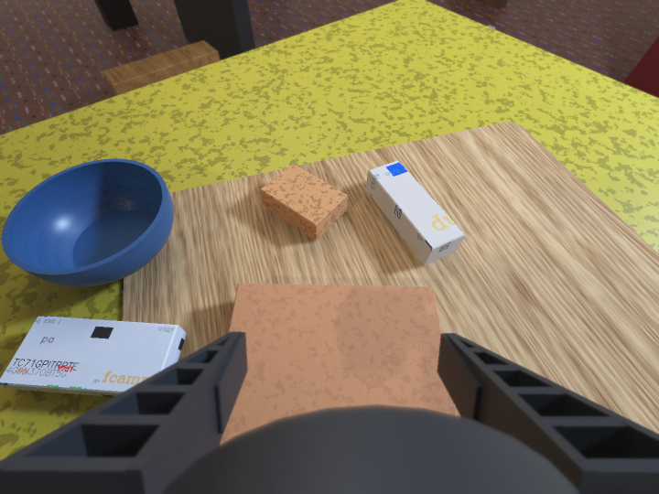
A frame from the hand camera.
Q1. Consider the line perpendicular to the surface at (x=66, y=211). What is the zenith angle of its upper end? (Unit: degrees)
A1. 61°.

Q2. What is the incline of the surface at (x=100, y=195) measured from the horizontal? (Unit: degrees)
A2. 59°.

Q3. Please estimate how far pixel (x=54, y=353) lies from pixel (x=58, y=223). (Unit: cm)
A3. 10 cm.

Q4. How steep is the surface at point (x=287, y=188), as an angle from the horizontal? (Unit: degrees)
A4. 0°.

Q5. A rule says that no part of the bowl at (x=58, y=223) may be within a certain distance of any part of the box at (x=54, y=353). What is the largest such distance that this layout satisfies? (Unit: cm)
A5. 2 cm.

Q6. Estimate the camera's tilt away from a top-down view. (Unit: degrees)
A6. 34°.

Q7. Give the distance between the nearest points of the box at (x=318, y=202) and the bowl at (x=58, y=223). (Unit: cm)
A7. 6 cm.

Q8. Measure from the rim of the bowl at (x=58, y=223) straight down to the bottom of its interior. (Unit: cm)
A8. 3 cm.

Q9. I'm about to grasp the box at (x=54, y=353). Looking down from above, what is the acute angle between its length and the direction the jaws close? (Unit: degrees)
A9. 4°.

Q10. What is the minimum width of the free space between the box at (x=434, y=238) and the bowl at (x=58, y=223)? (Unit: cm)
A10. 14 cm.

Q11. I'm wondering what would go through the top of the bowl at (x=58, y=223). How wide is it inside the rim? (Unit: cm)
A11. 9 cm.

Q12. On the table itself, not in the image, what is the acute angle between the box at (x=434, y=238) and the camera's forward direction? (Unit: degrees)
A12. 27°.

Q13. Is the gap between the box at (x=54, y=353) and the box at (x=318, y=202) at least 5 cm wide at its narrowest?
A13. Yep.

